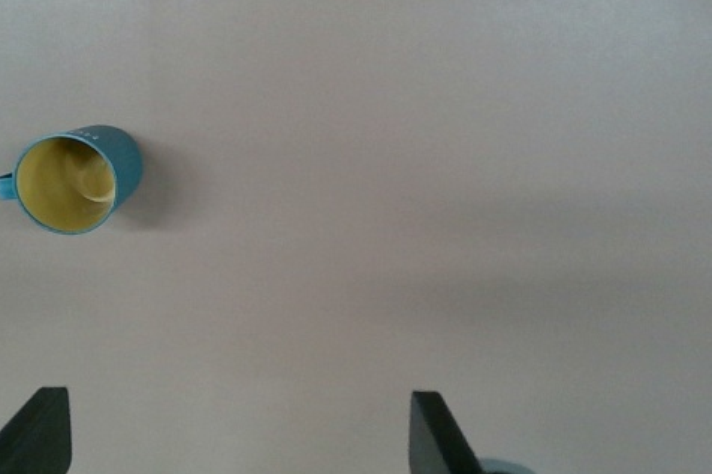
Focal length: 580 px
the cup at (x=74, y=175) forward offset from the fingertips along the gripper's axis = 39.1 cm.
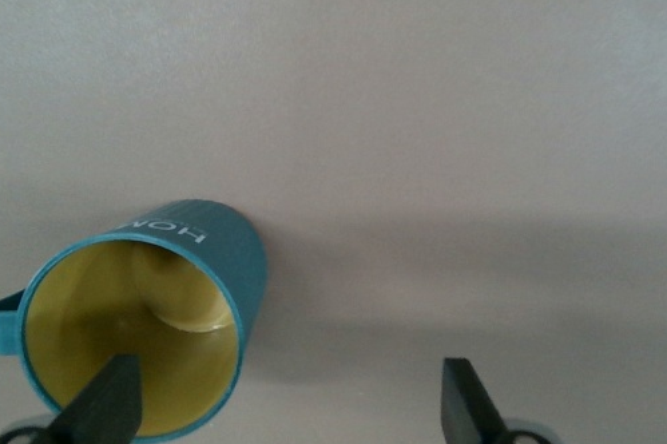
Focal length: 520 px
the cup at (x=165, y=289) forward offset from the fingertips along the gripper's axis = 11.9 cm.
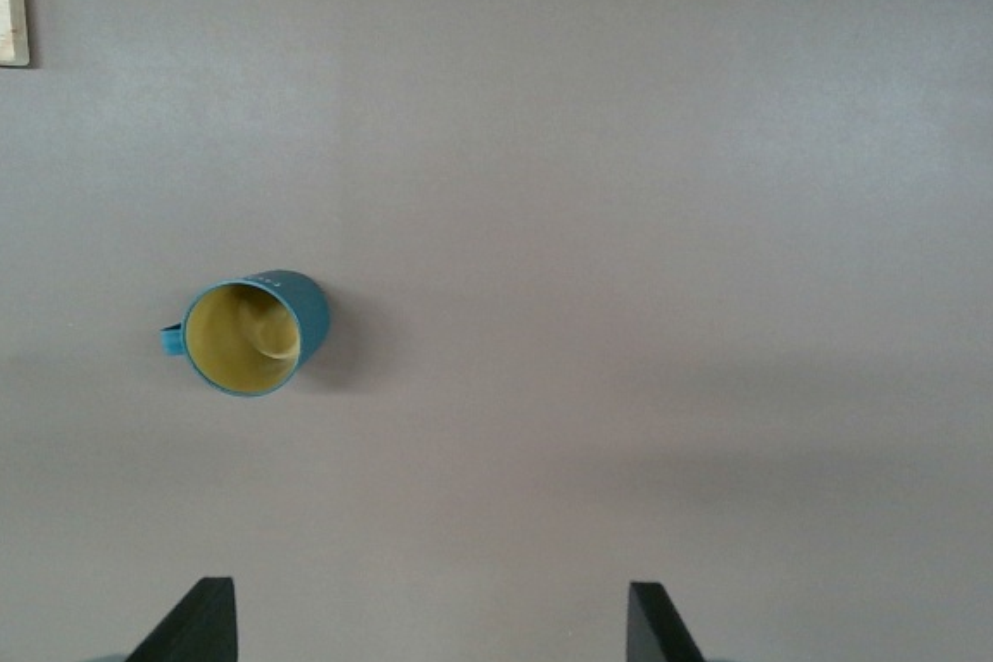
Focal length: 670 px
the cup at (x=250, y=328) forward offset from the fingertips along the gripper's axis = 38.9 cm.
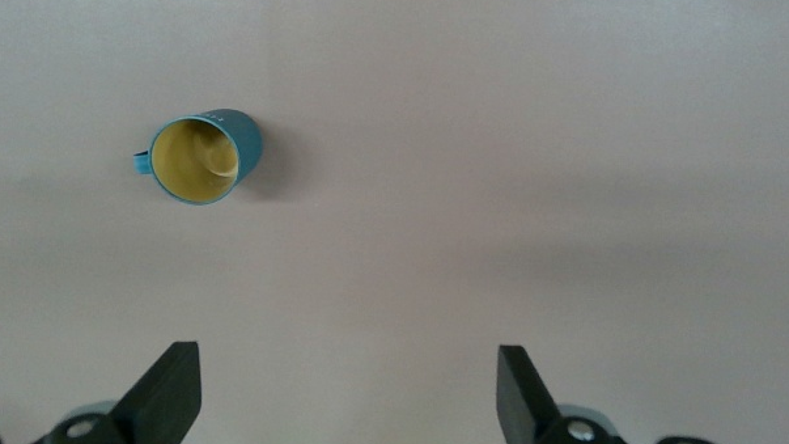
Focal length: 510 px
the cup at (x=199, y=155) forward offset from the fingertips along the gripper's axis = 38.9 cm.
